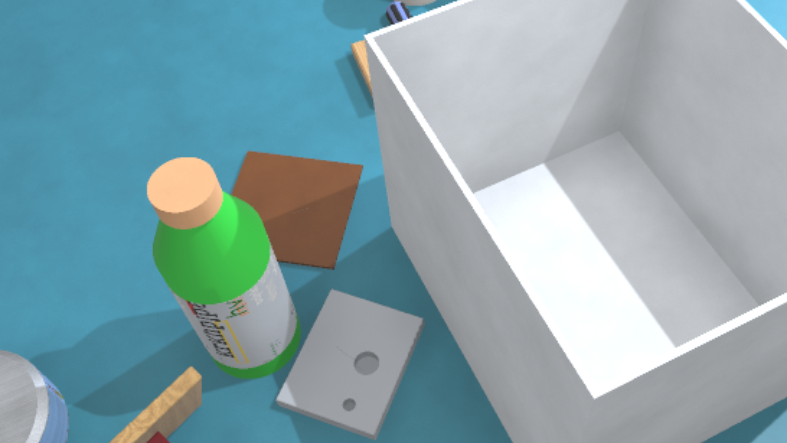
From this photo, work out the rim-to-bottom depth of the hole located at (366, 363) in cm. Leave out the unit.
0.7

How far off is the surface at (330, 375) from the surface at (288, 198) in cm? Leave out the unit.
13.1

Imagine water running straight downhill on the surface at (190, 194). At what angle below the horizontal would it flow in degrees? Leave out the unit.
0

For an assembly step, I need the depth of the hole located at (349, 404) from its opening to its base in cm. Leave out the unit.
0.6

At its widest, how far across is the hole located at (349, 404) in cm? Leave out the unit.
0.7

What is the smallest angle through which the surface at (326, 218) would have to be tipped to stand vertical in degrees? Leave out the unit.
90

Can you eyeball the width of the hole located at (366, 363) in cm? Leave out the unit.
1.4

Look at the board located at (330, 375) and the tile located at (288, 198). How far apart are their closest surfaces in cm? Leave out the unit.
1.8

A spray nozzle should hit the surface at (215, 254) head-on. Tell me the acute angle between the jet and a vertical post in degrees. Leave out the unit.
65

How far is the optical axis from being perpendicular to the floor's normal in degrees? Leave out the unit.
56

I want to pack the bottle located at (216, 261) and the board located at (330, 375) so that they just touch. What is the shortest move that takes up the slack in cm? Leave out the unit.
0.5

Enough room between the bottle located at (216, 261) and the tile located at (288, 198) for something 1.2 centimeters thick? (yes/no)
Yes.

